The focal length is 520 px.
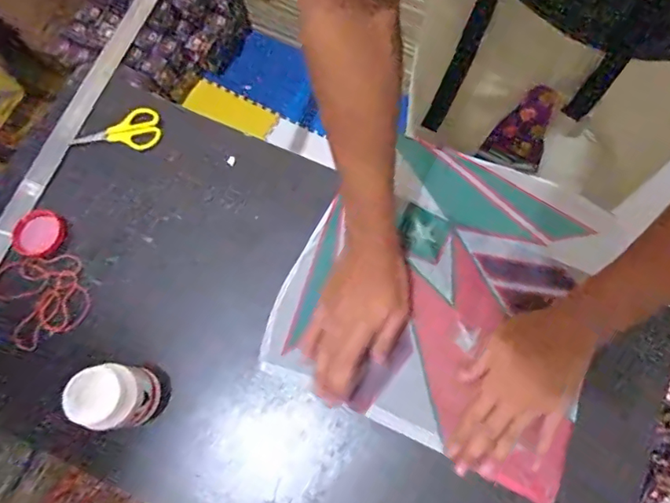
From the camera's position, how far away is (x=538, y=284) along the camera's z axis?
0.547 meters

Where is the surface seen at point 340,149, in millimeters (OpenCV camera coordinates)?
(7, -93, 478)

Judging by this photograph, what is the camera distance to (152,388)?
0.563 meters

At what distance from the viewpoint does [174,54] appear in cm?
139.9

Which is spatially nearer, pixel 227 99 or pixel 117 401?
pixel 117 401

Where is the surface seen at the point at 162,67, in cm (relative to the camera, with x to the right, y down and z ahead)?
(-43.8, -47.6, 139.5)

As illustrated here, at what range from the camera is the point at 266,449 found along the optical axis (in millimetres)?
560

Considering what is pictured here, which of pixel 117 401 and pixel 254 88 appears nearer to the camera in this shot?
pixel 117 401

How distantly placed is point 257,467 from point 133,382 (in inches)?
5.84

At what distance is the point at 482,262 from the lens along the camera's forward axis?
58.0 centimetres

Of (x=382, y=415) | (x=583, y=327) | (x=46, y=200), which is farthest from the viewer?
(x=46, y=200)

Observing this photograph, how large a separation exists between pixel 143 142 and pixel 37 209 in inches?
5.49

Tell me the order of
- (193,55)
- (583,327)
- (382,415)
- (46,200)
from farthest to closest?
(193,55)
(46,200)
(382,415)
(583,327)

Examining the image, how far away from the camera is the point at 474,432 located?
1.691ft

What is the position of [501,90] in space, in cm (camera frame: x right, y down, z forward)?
(20.0, -19.2, 59.8)

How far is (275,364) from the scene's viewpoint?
578 mm

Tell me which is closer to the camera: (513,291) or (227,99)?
(513,291)

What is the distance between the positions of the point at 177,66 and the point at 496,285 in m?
1.162

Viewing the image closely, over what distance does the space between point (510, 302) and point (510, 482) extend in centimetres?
17.8

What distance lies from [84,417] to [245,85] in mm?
1195

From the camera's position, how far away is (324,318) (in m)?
0.566

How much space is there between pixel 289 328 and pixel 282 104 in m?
1.100

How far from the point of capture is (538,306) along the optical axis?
53.6 centimetres
